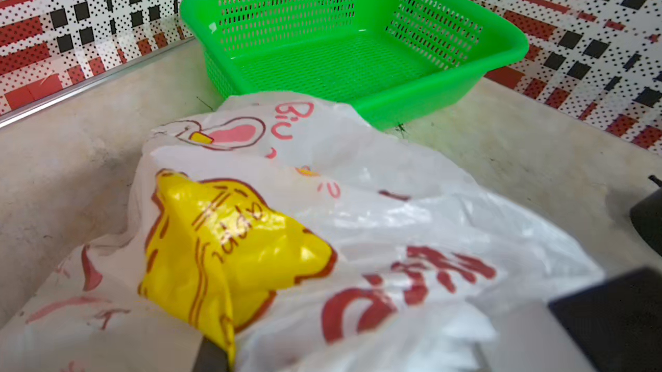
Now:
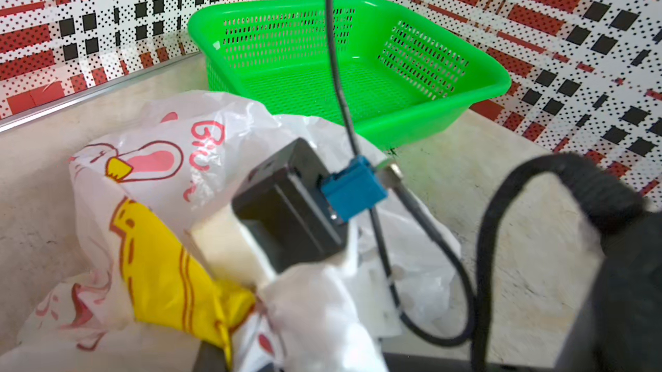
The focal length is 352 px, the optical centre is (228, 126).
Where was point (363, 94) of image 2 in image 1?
[370, 68]
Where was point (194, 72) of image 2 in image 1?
[192, 56]
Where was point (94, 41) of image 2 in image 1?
[88, 31]
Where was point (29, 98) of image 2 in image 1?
[27, 92]
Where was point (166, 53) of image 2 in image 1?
[164, 38]
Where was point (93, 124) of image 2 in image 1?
[89, 115]
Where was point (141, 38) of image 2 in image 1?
[137, 25]
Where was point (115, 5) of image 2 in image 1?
out of view
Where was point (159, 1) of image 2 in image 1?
out of view
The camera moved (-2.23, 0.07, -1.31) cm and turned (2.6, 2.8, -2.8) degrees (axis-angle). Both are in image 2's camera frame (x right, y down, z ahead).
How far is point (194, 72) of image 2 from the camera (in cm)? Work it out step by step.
In image 1: (192, 56)
Lens distortion: small
With the camera's turn undone = (192, 56) rotated by (-2.6, -2.8, 2.8) degrees = (178, 70)
Shift in x = 178 - 194 = -16 px
Pixels from centre = 178 - 228 = -50 px
Depth = (focal length · move right - pixels from centre · move ahead) / shift = (352 · (-2.23) - (-50) · (-1.31)) / (-16) = (-784.96 - 65.5) / (-16) = -850.46 / (-16) = 53.2 cm
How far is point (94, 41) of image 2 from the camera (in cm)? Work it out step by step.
In image 1: (88, 31)
Lens distortion: small
With the camera's turn undone = (88, 31) rotated by (-2.6, -2.8, 2.8) degrees = (74, 39)
Shift in x = 74 - 94 = -20 px
Pixels from centre = 74 - 228 = -154 px
Depth = (focal length · move right - pixels from centre · move ahead) / shift = (352 · (-2.23) - (-154) · (-1.31)) / (-20) = (-784.96 - 201.74) / (-20) = -986.7 / (-20) = 49.3 cm
